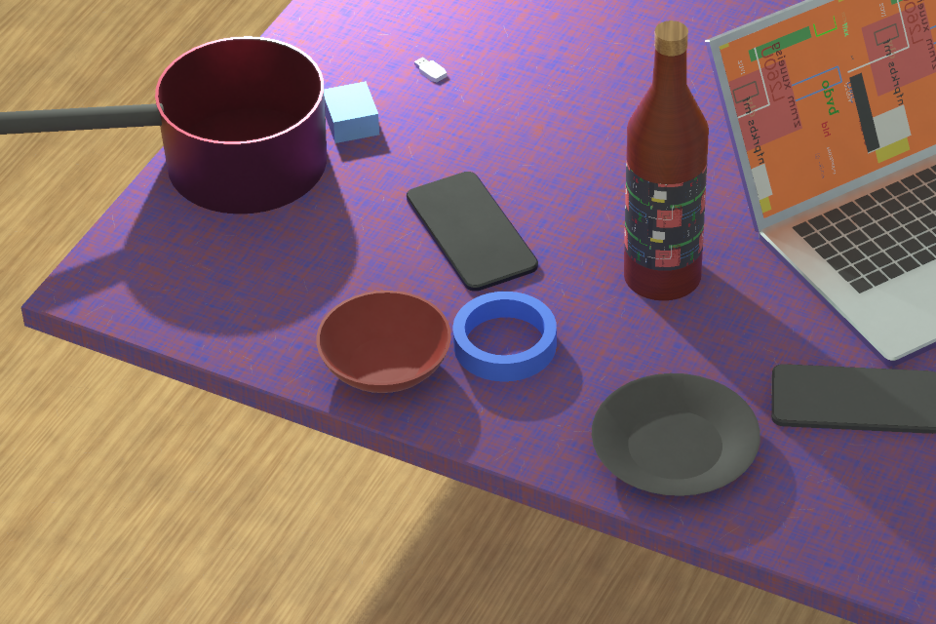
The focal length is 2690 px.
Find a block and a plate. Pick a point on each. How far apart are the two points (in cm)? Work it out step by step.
Block: at (351, 112), depth ≈ 278.2 cm
Plate: at (676, 434), depth ≈ 247.7 cm
Difference in the image plane ≈ 44.6 cm
Depth difference = 278.2 - 247.7 = 30.5 cm
Straight-line distance = √(difference in the image plane² + depth difference²) = √(44.6² + 30.5²) = 54.0 cm
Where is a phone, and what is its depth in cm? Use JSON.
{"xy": [472, 231], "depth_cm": 267.6}
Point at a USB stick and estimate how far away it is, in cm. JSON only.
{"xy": [431, 69], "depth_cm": 286.3}
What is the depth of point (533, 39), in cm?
290.8
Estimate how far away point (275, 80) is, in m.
2.80
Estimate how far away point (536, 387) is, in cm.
253.0
